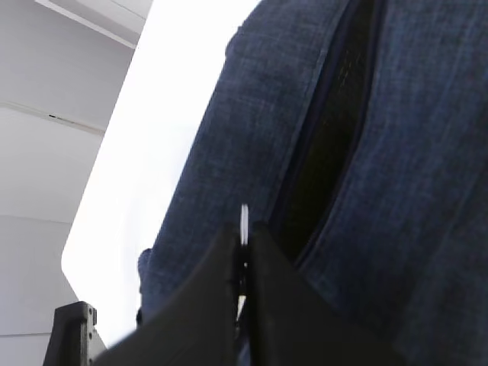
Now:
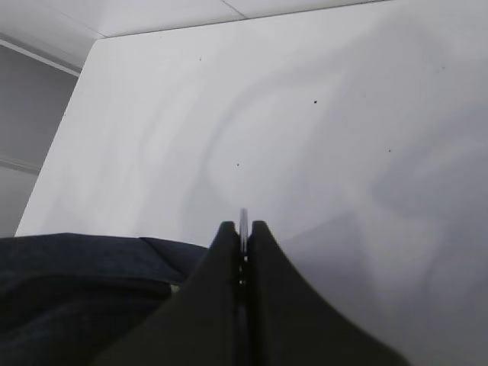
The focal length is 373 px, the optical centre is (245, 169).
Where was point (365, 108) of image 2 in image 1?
out of view
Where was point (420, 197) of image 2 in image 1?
out of view
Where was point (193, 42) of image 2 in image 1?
out of view
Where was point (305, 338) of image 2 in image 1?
on the gripper
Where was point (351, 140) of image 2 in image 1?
out of view
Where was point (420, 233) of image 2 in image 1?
out of view
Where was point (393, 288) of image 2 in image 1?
out of view
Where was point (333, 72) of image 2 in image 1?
out of view
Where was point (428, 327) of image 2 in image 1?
out of view
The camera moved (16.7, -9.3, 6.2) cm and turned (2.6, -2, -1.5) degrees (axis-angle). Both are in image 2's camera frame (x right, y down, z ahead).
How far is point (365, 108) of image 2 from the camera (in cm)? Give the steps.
In image 1: out of view, so can't triangulate
Depth by eye: about 23.4 cm
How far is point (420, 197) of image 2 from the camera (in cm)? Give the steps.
In image 1: out of view, so can't triangulate
Depth by eye: about 19.8 cm
